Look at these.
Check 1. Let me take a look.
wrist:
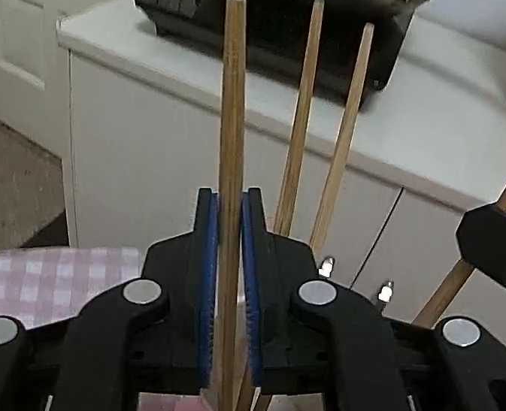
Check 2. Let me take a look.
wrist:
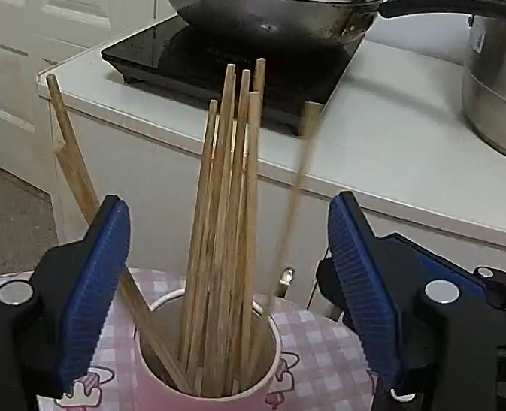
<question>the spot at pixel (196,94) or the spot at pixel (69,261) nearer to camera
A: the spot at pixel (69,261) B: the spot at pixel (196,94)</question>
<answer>A: the spot at pixel (69,261)</answer>
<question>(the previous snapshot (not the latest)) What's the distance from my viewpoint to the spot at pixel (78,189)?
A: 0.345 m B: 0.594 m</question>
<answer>B: 0.594 m</answer>
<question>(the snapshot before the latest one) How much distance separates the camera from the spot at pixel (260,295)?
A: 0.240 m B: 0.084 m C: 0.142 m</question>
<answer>B: 0.084 m</answer>
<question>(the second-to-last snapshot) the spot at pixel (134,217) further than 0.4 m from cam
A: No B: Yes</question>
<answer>B: Yes</answer>
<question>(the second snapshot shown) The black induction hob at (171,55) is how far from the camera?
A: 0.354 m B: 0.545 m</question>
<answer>B: 0.545 m</answer>
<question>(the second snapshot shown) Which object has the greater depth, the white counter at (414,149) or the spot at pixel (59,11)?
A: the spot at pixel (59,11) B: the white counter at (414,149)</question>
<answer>A: the spot at pixel (59,11)</answer>
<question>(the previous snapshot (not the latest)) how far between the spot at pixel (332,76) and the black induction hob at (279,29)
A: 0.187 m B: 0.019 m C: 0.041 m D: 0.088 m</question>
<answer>D: 0.088 m</answer>
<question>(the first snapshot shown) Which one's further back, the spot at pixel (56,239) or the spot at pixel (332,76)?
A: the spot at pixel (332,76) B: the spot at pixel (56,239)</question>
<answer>B: the spot at pixel (56,239)</answer>
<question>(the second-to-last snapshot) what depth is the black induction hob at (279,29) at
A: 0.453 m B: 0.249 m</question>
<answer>A: 0.453 m</answer>
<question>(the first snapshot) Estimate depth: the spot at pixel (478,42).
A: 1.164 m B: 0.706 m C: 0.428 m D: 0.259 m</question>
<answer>B: 0.706 m</answer>
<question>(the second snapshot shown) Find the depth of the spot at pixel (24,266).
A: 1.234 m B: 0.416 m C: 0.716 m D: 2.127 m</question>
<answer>A: 1.234 m</answer>
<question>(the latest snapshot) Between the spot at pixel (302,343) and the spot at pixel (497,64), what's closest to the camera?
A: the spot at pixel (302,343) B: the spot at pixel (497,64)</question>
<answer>A: the spot at pixel (302,343)</answer>
